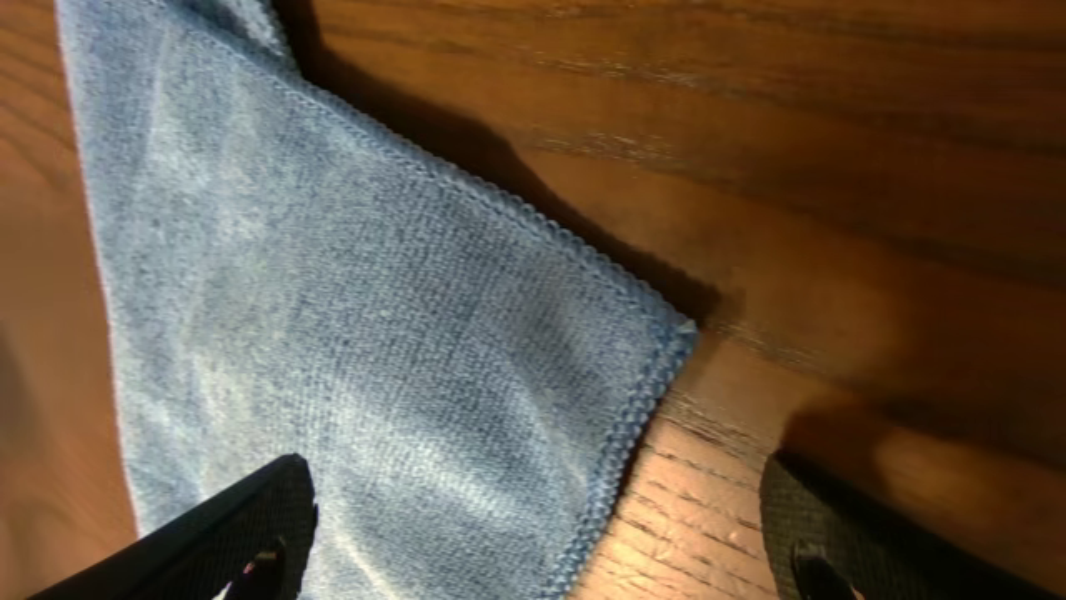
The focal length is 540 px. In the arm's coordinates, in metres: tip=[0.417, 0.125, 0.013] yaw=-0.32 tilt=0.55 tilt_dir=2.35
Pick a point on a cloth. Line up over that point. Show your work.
Cloth: at (372, 324)
Spot straight below the gripper: (565, 458)
Gap right in the picture ≈ -0.048 m
Gap up in the picture ≈ 0.023 m
Picture right, in the arm's axes = (cos(yaw), sin(yaw)) = (cos(-0.32), sin(-0.32)) = (0.949, -0.315)
Picture up, in the arm's axes = (-sin(yaw), cos(yaw)) = (0.315, 0.949)
Move = gap right × picture right + gap up × picture up = -0.048 × (0.949, -0.315) + 0.023 × (0.315, 0.949) = (-0.038, 0.037) m
Target = tip + move = (0.417, 0.125) + (-0.038, 0.037) = (0.379, 0.162) m
Length of the move = √((-0.038)² + 0.037²) = 0.053 m
Lined up already (within 0.02 m)? 0.053 ≥ 0.02, so no
